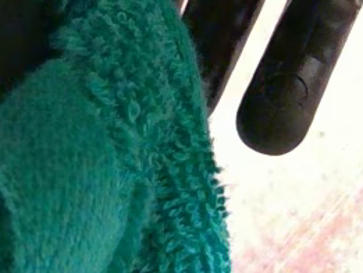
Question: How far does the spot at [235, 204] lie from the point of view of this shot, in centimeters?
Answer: About 72.0 cm.

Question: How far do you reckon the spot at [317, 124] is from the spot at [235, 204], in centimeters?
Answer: Estimated: 14.3 cm.

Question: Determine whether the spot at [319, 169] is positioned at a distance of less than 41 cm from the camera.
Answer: no

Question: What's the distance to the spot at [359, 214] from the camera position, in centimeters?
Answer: 66.9 cm.

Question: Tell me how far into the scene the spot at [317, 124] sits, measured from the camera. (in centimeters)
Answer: Close to 71.8 cm.

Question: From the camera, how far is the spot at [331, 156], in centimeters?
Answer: Close to 70.1 cm.

